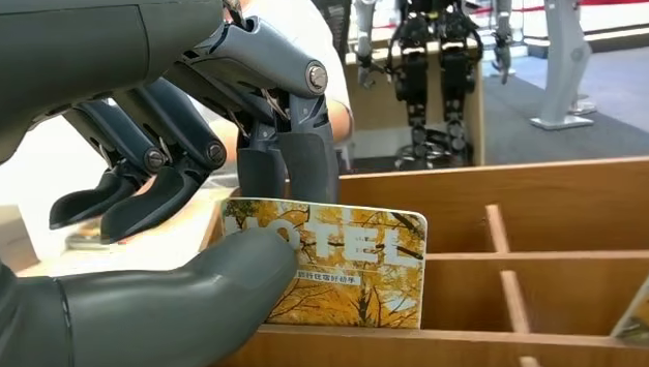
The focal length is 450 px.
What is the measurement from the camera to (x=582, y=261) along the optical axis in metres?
0.135

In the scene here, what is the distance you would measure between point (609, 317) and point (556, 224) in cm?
3.3

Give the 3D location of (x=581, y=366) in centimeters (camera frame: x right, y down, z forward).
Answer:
(6.4, 4.6, 11.9)

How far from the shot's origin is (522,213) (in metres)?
0.161

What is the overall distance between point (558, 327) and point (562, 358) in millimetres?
26

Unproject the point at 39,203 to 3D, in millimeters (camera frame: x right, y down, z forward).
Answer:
(-290, 20, 431)

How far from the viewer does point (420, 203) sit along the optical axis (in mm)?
168

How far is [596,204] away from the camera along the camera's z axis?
0.155 metres

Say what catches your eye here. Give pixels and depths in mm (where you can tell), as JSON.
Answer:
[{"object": "box", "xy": [570, 192], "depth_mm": 155}, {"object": "yellow room key card", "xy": [349, 268]}]

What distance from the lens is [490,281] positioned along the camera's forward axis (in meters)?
0.142

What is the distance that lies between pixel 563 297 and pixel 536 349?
28 millimetres

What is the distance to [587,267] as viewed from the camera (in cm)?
13.5

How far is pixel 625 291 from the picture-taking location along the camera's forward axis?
135 millimetres

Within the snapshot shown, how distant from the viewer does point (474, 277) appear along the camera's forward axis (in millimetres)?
142

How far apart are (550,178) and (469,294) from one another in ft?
0.159
